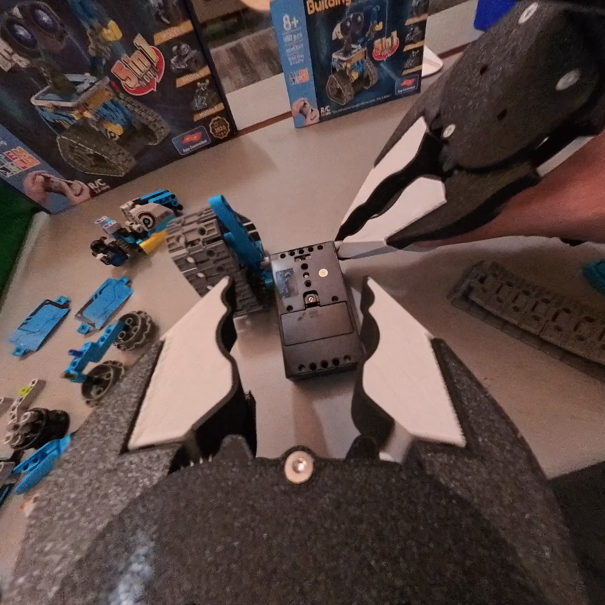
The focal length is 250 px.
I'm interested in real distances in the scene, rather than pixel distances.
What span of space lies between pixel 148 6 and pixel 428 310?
42.2 centimetres

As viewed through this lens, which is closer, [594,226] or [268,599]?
[268,599]

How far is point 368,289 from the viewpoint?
0.399 ft

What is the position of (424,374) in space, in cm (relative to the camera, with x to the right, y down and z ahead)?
(3.7, 2.2, 7.7)

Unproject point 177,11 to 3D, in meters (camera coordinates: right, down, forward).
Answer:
(-0.138, -0.322, 0.281)

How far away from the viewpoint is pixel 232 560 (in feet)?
0.131

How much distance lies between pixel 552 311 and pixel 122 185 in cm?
54.2

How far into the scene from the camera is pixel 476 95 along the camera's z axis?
116 millimetres

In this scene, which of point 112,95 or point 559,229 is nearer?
point 559,229

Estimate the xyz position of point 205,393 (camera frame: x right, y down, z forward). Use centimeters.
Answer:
(-2.7, 2.5, 7.1)

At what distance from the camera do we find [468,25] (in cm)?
43.4

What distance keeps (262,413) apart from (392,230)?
158mm

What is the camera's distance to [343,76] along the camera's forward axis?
13.44 inches

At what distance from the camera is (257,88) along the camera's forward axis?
0.479m

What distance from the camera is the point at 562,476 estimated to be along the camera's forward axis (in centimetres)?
14.2

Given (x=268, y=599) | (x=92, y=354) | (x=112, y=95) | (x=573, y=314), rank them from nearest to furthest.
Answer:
(x=268, y=599) → (x=573, y=314) → (x=92, y=354) → (x=112, y=95)

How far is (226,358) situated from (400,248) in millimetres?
132

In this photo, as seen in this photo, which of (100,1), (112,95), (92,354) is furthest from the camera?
(112,95)

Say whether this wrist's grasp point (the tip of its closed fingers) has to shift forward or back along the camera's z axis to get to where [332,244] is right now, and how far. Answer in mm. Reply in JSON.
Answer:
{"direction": "forward", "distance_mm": 60}

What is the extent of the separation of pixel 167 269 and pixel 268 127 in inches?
11.05

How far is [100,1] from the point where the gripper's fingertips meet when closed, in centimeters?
36.7

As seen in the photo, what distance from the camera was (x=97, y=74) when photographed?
294mm

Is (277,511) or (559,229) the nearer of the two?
(277,511)

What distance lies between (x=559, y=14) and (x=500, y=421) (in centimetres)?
14.3

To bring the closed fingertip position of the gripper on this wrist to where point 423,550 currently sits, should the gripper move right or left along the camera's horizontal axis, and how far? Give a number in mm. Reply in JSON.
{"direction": "right", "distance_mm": 20}

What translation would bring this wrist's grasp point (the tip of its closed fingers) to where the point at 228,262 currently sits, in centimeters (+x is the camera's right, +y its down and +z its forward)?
(-5.0, -1.3, 1.8)

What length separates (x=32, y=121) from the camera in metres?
0.305
